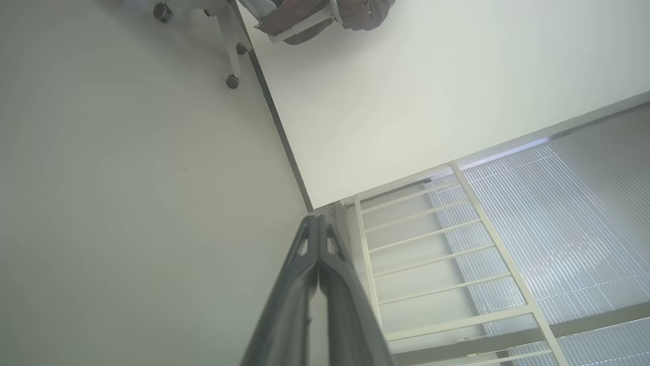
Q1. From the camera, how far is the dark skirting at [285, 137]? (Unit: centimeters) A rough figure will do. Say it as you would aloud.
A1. One hundred forty-four centimetres.

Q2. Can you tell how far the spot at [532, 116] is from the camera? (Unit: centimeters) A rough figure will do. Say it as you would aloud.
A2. One hundred nine centimetres.

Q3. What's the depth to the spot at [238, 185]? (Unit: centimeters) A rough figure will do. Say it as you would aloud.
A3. Ninety-eight centimetres.

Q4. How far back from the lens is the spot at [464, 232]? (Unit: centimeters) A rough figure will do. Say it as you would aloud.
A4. One hundred forty-two centimetres.

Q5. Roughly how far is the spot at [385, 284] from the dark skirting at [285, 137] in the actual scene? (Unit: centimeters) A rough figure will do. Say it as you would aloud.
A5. One hundred five centimetres.

